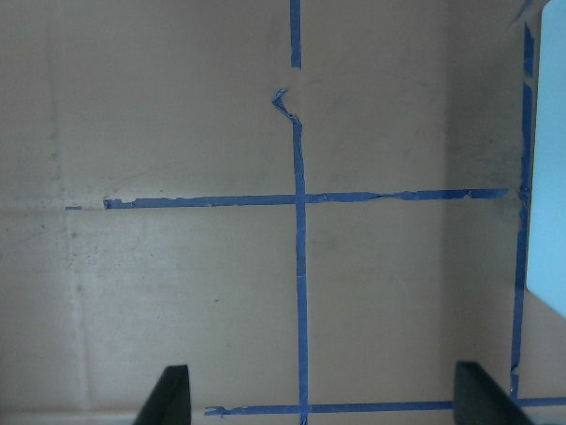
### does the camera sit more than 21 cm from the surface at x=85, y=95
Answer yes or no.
Yes.

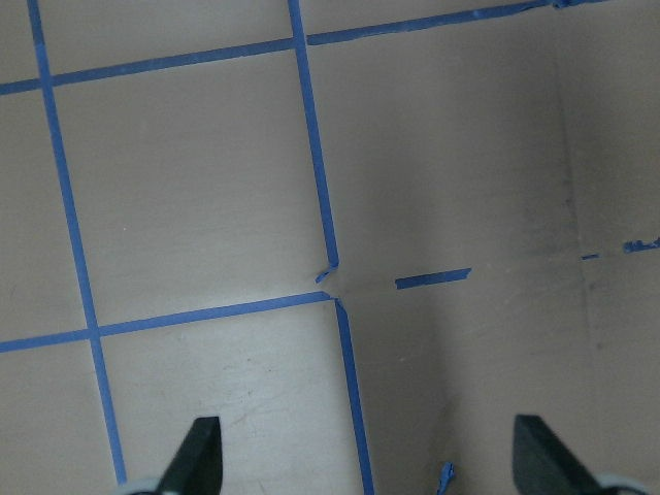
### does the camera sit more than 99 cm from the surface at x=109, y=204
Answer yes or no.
No.

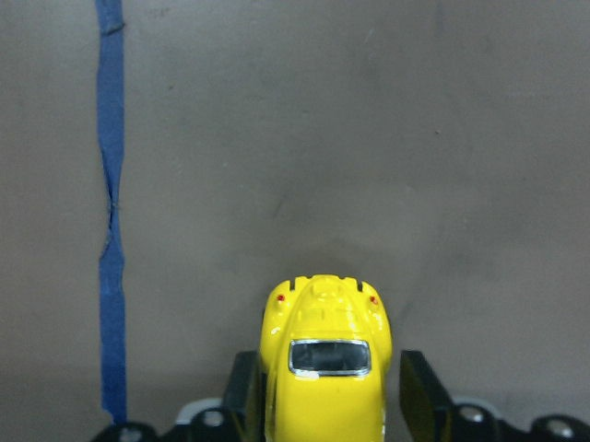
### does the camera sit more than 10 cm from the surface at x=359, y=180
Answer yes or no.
Yes.

